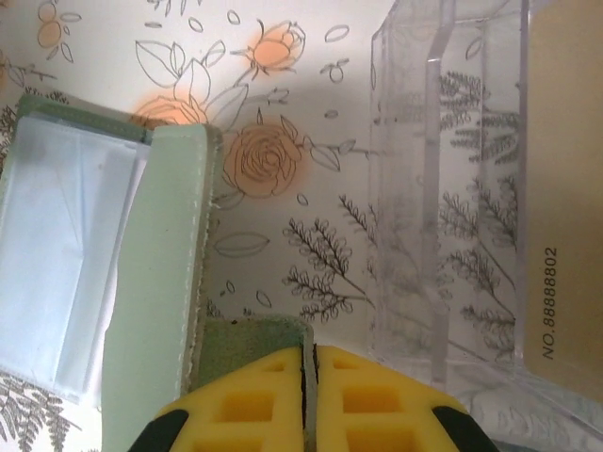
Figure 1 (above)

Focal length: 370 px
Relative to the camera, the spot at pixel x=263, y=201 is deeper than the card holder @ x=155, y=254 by 0.042 m.
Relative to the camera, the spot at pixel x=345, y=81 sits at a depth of 0.121 m.
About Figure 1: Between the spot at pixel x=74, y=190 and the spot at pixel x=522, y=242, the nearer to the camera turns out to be the spot at pixel x=522, y=242.
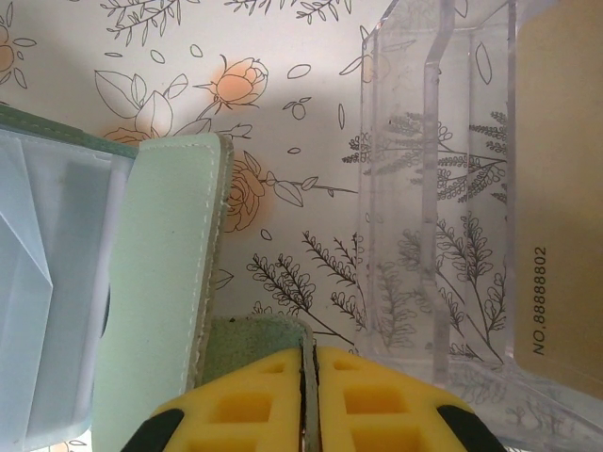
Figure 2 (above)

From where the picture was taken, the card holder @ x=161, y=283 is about 0.080 m away.
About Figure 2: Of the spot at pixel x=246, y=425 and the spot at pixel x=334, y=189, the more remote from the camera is the spot at pixel x=334, y=189.
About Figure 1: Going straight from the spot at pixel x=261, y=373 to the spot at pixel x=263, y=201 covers 0.066 m.
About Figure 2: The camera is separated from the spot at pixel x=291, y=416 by 0.060 m.
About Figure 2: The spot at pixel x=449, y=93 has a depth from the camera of 0.115 m.
